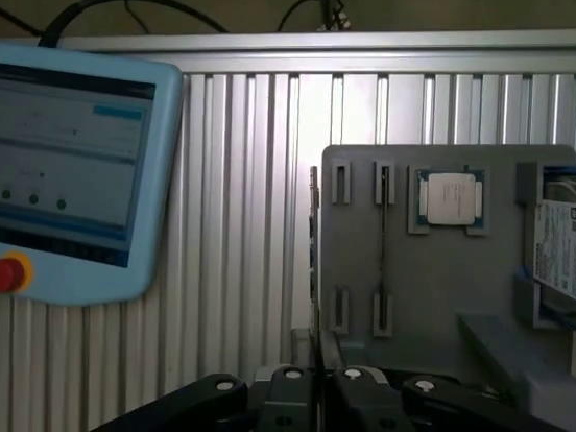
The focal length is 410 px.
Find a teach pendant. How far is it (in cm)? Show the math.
Position in the image: (52, 183)
Edge pixels: (35, 300), (67, 51)
Size in the image = sqrt((67 - 35)^2 + (300 - 51)^2) = 251 px
Physical size ≈ 22.6 cm
Distance = focal length * physical size / size in the image = 410 * 22.6 / 251 = 36.9 cm
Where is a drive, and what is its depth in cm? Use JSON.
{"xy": [572, 249], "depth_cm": 27.0}
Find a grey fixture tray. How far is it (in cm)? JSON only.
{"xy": [417, 276], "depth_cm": 35.6}
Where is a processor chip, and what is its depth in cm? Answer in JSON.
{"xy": [450, 195], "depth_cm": 33.9}
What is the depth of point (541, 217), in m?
0.310
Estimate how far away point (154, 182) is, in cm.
35.0
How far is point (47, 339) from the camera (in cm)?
40.9
